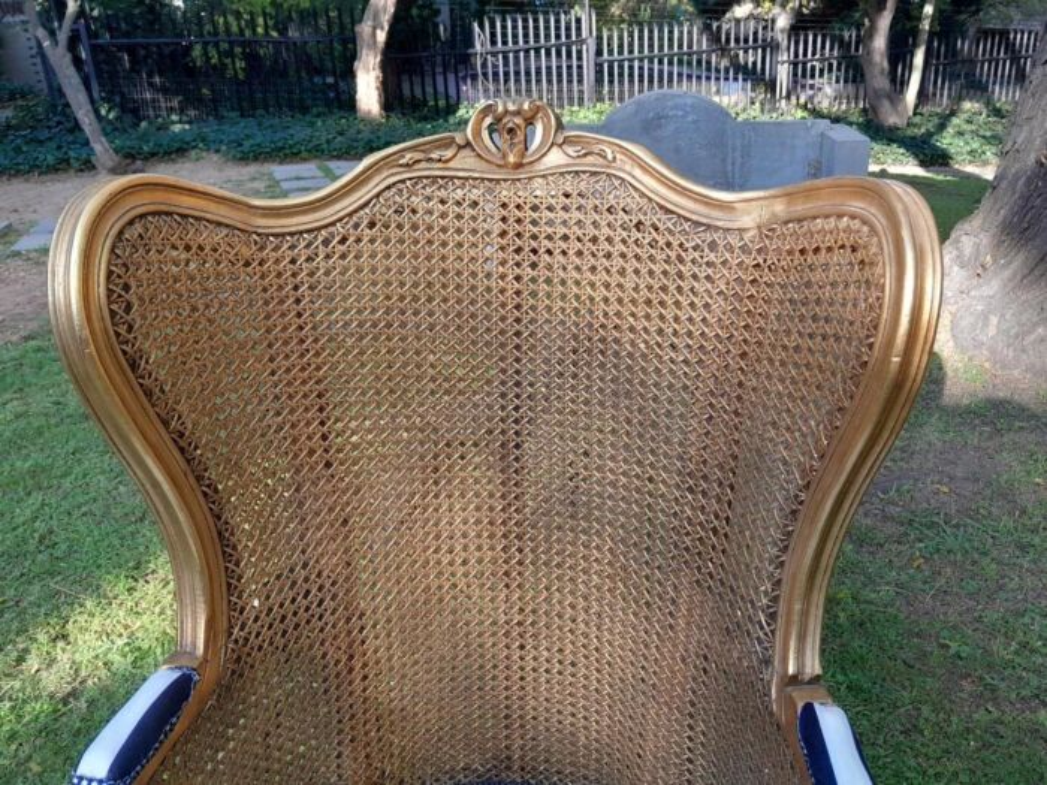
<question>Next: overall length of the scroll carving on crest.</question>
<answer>About 21 cm</answer>
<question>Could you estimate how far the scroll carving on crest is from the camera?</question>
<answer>About 126 cm</answer>
